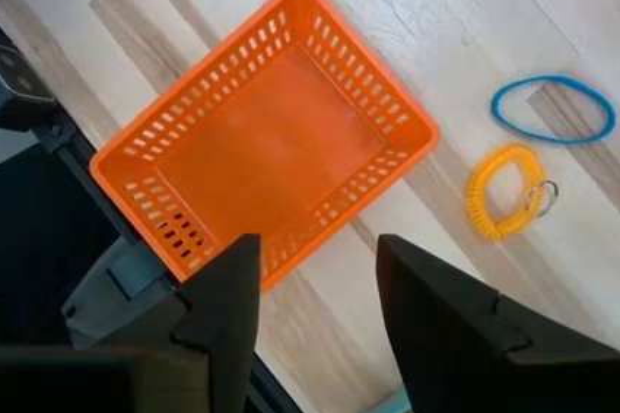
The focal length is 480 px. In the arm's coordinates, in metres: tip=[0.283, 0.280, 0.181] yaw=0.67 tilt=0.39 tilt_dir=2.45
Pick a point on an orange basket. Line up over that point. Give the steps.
Orange basket: at (267, 139)
Going straight down, the gripper lands at: (319, 208)
Gap right in the picture ≈ -0.033 m
Gap up in the picture ≈ 0.042 m
Picture right, in the arm's axes = (cos(yaw), sin(yaw)) = (cos(0.67), sin(0.67)) = (0.784, 0.621)
Picture up, in the arm's axes = (-sin(yaw), cos(yaw)) = (-0.621, 0.784)
Move = gap right × picture right + gap up × picture up = -0.033 × (0.784, 0.621) + 0.042 × (-0.621, 0.784) = (-0.052, 0.012) m
Target = tip + move = (0.283, 0.280) + (-0.052, 0.012) = (0.231, 0.292) m
Length of the move = √((-0.052)² + 0.012²) = 0.053 m
Lined up to begin with (within 0.02 m)? 0.053 ≥ 0.02, so no
